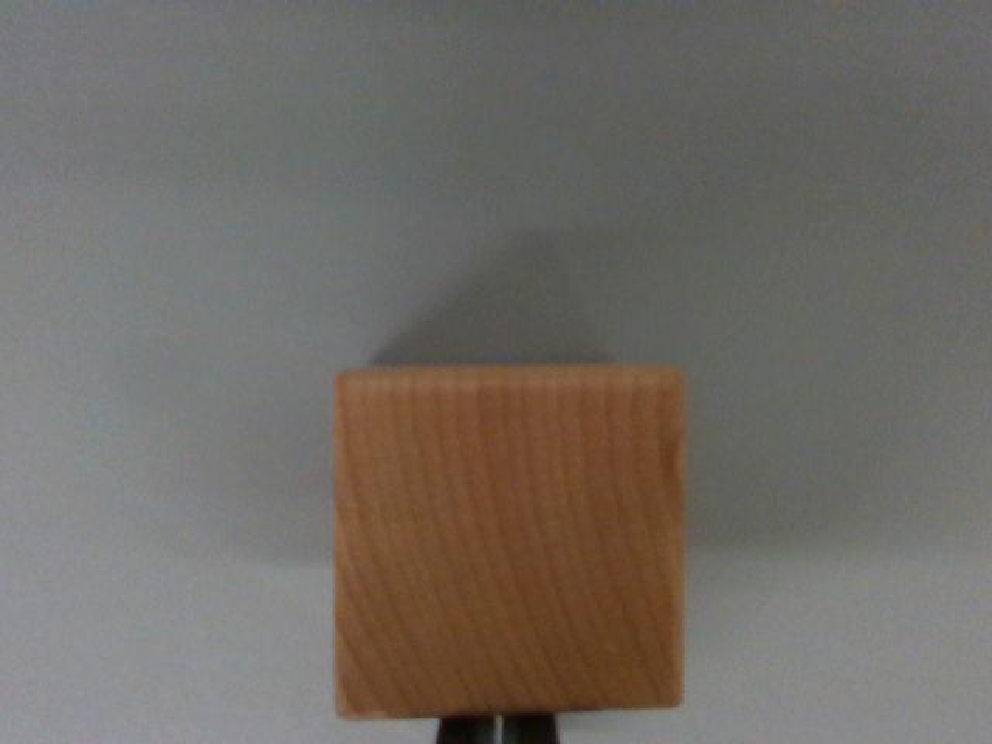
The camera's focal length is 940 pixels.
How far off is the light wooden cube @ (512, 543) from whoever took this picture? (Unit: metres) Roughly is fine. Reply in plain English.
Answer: From the lens, the light wooden cube @ (512, 543) is about 0.12m away.
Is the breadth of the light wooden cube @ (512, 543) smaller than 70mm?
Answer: yes
